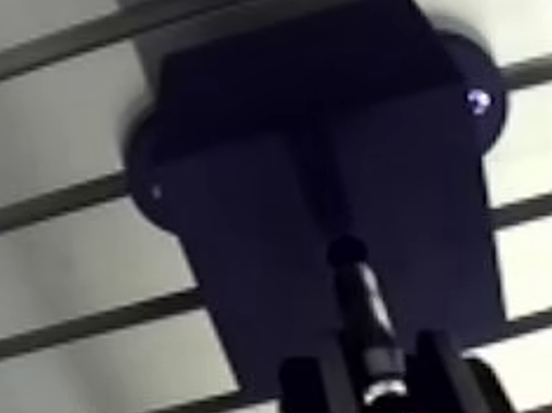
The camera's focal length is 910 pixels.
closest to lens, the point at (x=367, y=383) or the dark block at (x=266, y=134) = point at (x=367, y=383)
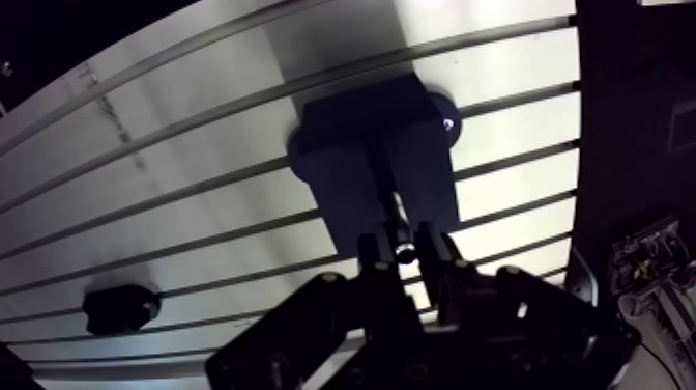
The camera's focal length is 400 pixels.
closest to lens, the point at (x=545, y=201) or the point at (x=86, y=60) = point at (x=86, y=60)
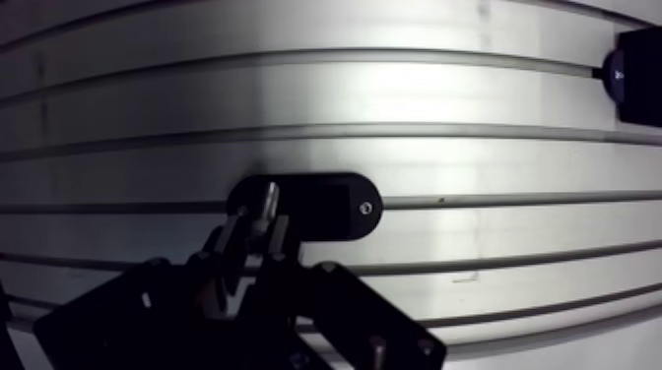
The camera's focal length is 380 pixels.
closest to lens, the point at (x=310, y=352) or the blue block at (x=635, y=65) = point at (x=310, y=352)
